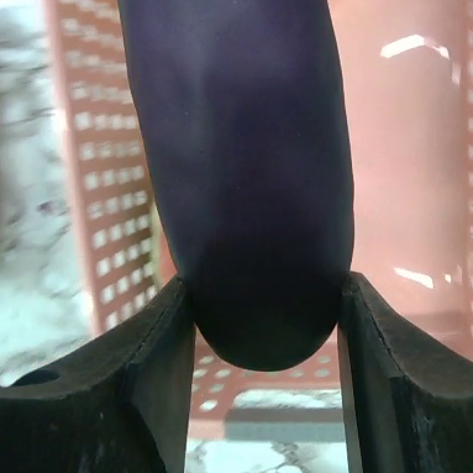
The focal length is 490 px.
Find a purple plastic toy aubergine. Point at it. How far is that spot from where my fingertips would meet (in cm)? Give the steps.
Where the fingertips would meet: pixel (277, 283), depth: about 14.9 cm
Purple plastic toy aubergine: pixel (236, 73), depth: about 9.3 cm
Ahead = object depth - fingertip depth = 9.3 - 14.9 = -5.6 cm
Right of the fingertips: about -0.6 cm
Down from the fingertips: about -4.8 cm
Distance = sqrt(ahead^2 + right^2 + down^2) = sqrt((-5.6)^2 + (-0.6)^2 + (-4.8)^2) = 7.4 cm
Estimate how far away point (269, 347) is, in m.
0.134
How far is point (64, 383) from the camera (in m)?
0.068
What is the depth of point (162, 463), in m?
0.085
